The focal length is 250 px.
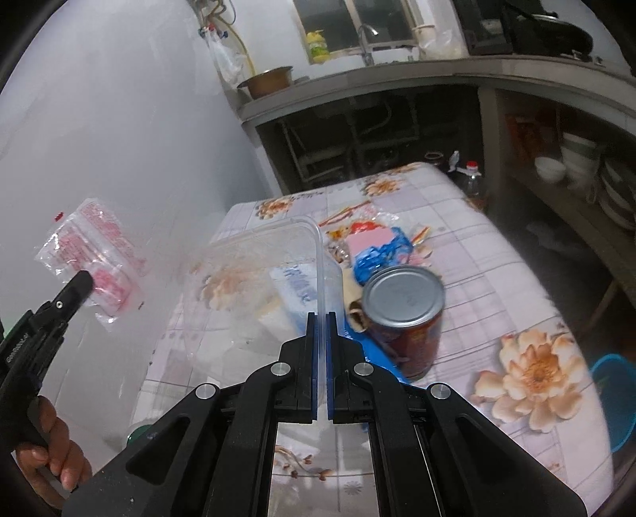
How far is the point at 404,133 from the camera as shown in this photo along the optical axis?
3.886ft

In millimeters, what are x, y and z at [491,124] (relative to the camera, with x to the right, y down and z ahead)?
(642, -531, 666)

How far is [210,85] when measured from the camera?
740 millimetres

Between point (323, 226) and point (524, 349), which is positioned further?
point (323, 226)

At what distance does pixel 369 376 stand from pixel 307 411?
23 mm

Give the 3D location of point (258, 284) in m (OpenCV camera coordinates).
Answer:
(-0.052, 0.017, 0.197)

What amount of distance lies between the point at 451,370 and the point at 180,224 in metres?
0.602

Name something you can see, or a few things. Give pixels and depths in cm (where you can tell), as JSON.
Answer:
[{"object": "upright can", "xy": [406, 318], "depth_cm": 15.5}, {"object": "clear plastic bin", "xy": [314, 235]}]

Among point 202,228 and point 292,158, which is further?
point 292,158

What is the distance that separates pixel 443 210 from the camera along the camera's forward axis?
41.4cm

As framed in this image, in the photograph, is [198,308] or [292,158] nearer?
[198,308]

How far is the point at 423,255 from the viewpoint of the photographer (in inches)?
13.68

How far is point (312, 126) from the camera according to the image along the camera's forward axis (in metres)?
1.342

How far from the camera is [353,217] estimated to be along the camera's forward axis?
48.9cm

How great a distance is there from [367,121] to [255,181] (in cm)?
70.2

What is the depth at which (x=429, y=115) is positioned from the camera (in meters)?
1.089

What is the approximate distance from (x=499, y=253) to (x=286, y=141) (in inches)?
57.70

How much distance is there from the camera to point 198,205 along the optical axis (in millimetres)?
609
